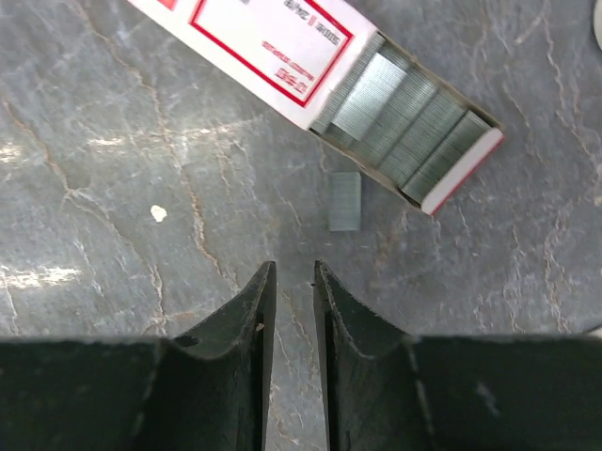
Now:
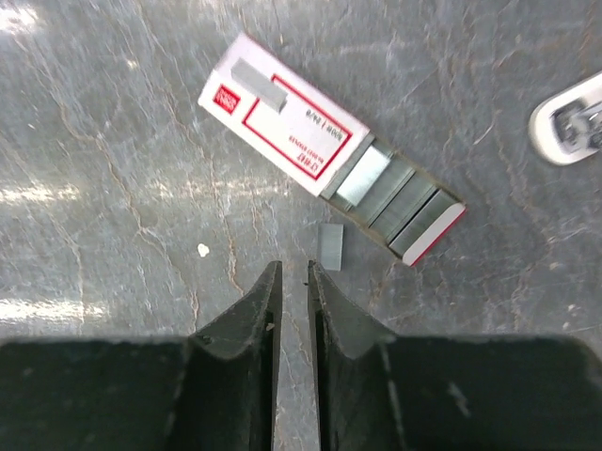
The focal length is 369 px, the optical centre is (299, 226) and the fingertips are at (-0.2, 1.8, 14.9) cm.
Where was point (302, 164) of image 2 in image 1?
[283, 85]
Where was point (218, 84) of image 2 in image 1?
out of view
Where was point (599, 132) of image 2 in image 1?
out of view
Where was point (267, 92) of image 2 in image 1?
out of view
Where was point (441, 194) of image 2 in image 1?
[471, 119]
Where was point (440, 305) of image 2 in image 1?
[461, 258]
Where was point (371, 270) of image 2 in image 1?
[377, 221]
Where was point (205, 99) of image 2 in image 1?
out of view
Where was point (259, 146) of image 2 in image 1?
[219, 59]
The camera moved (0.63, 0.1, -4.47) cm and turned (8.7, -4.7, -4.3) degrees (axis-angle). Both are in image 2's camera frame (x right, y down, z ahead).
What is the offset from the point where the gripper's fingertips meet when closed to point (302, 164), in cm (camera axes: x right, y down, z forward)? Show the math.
In image 1: (283, 85)
Lens distortion: small
With the camera's turn undone = (283, 85) rotated by (-8.7, 4.7, 4.3) degrees = (321, 146)
Parallax in x = 321 - 302 = 19 px
Pixels from centre = 321 - 299 = 22 px
Depth = (focal length * move right - pixels from centre * move ahead) / parallax = (369 * 0.63 - 22 * (-4.47)) / 19 = (232.47 - (-98.34)) / 19 = 330.81 / 19 = 17.4 cm
Right of the camera = (x - centre x) * depth / focal length = (302 - 299) * 17.4 / 369 = 0.1 cm
Down from the camera = (y - centre y) * depth / focal length = (164 - 226) * 17.4 / 369 = -2.9 cm
From the fingertips = (right, down, depth) - fingertips = (0.1, -2.9, 17.4) - (-0.2, 1.8, 14.9) = (0.3, -4.7, 2.5) cm
If I closed now, would that point be between the fingertips? no
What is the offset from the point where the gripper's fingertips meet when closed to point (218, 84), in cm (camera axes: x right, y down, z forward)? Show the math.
In image 1: out of view, so can't triangulate
Estimated depth: about 15.3 cm
Right of the camera = (x - centre x) * depth / focal length = (218 - 299) * 15.3 / 369 = -3.4 cm
Down from the camera = (y - centre y) * depth / focal length = (84 - 226) * 15.3 / 369 = -5.9 cm
From the fingertips = (right, down, depth) - fingertips = (-3.4, -5.9, 15.3) - (-0.2, 1.8, 14.9) = (-3.2, -7.7, 0.4) cm
If I closed now, would that point be between the fingertips? no
